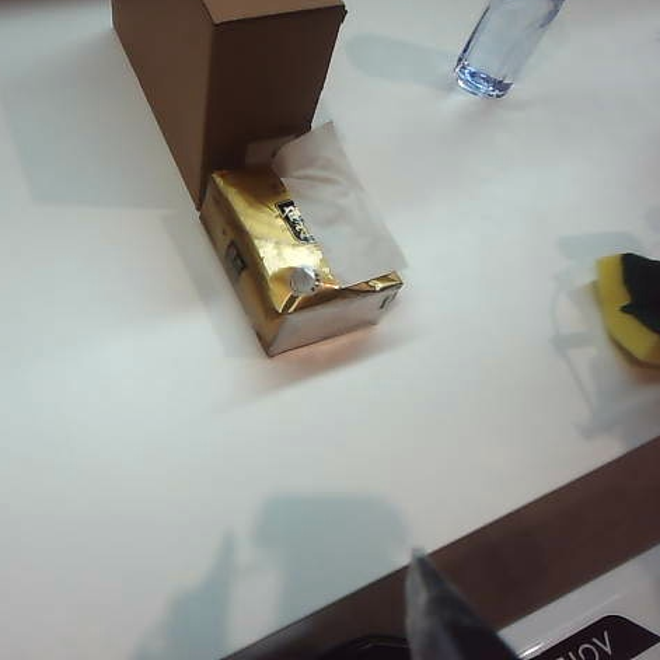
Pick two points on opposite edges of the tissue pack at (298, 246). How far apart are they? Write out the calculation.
Real size ≈ 13.8 cm
Opposite edges: (260, 167), (341, 332)
Size in pixels = √((341 − 260)² + (332 − 167)²) = 184 px
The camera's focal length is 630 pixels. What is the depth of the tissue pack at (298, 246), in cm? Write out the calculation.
Depth = focal length × real size / size in pixels = 630 × 13.8 / 184 = 47.2 cm
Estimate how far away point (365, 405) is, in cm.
46.4
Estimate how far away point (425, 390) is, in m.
0.48
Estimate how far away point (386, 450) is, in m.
0.45
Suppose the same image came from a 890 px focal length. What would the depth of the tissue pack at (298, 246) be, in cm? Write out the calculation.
Depth = focal length × real size / size in pixels = 890 × 13.8 / 184 = 66.8 cm
